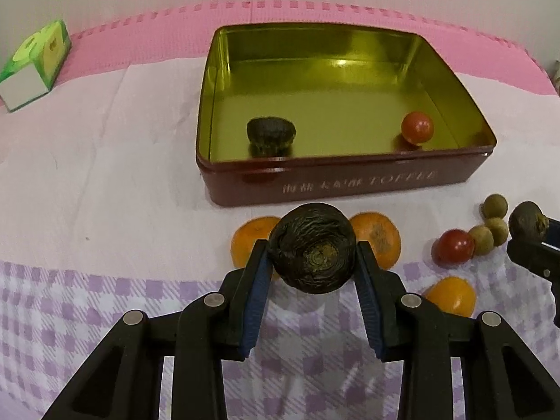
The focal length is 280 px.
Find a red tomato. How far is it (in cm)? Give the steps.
Location: (418, 127)
Edges: (404, 116), (429, 140)
Size in pixels = sqrt((429 - 404)^2 + (140 - 116)^2) = 35 px
True size ≈ 3.0 cm
Depth = focal length * true size / size in pixels = 280 * 3.0 / 35 = 24.0 cm
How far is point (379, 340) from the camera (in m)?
0.067
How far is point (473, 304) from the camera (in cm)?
14.2
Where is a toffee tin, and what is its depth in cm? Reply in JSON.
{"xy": [346, 182], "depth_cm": 18.7}
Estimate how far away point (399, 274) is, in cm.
17.7
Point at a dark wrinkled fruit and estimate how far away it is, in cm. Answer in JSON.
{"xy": [312, 253], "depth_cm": 10.5}
